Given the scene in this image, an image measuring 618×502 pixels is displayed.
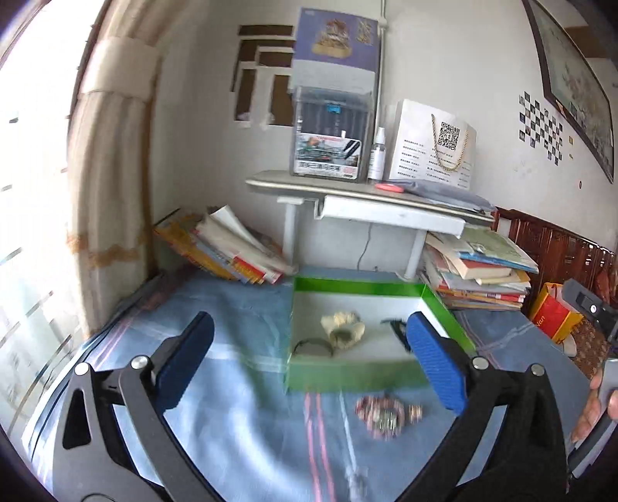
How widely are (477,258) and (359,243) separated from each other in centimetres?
33.0

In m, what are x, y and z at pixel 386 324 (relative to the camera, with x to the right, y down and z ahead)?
(0.146, 0.148, 0.414)

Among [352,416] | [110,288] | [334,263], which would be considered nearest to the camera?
[352,416]

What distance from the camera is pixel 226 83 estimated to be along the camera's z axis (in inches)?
19.07

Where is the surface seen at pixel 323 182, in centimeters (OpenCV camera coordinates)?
(2.5, -10.7, 39.1)

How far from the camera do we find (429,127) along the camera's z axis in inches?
16.98

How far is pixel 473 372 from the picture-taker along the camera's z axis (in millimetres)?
58

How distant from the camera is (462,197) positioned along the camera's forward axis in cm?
37.6

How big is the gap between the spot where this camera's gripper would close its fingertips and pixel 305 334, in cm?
26.7

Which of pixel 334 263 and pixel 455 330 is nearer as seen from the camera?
pixel 455 330

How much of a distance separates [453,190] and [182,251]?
0.572 meters

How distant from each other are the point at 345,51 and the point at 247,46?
26.2 cm

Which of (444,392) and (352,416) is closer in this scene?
(444,392)

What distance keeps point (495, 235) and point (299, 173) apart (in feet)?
1.892

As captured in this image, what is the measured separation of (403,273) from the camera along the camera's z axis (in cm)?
64.9

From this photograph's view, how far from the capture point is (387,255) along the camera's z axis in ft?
2.215

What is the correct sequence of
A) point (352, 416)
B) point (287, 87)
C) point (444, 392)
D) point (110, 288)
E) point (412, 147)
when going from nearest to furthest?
point (444, 392) → point (352, 416) → point (110, 288) → point (412, 147) → point (287, 87)

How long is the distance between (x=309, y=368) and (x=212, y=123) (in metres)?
0.590

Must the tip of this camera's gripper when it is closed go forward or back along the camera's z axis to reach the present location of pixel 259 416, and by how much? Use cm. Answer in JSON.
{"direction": "forward", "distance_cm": 9.5}

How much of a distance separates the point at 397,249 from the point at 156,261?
639 millimetres

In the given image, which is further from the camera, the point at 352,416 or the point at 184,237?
the point at 184,237

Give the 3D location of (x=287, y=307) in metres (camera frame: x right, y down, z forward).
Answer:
(-0.041, 0.122, 0.453)

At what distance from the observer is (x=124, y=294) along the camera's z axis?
342 mm

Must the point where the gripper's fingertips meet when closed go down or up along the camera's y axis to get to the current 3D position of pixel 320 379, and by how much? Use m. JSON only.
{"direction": "down", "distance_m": 0.131}

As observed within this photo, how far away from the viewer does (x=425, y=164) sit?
46.8cm

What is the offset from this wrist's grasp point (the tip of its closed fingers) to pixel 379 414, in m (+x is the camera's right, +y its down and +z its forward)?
(0.088, 0.176, 0.101)

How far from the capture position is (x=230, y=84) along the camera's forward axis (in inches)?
19.19
